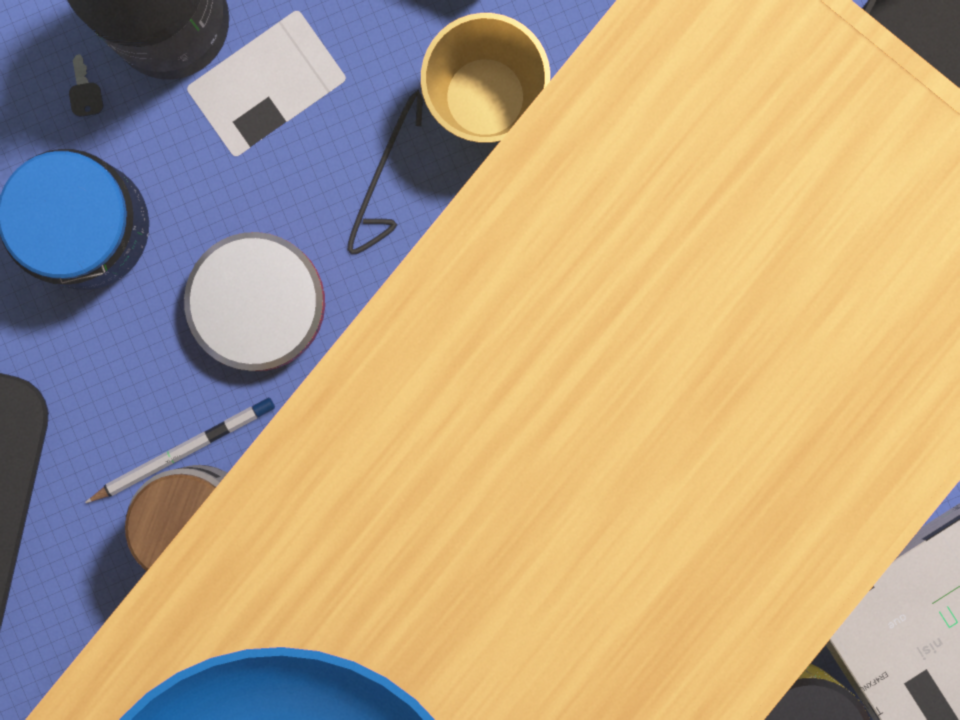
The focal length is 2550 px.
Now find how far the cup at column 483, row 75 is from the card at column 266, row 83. about 0.4 ft
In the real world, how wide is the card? about 0.2 ft
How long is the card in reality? about 0.3 ft
